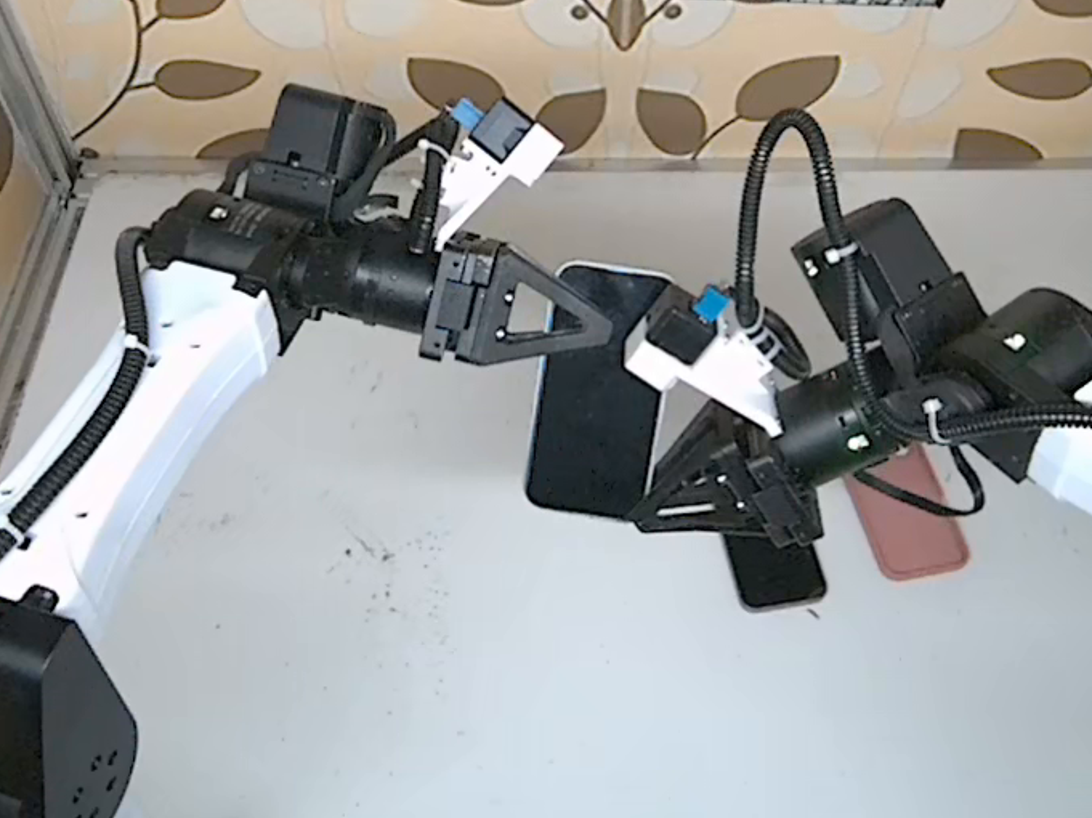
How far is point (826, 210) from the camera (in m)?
0.591
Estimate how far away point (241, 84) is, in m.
1.183
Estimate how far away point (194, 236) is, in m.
0.580
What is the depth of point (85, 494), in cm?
47.8
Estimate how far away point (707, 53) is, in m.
1.154
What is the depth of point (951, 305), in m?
0.605
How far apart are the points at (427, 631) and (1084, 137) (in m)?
0.842
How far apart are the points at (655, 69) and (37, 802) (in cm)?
89.2
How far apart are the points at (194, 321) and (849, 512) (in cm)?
62.3
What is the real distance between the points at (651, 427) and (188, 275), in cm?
27.5
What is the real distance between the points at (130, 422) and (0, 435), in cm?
64.1
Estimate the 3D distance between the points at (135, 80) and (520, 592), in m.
0.650
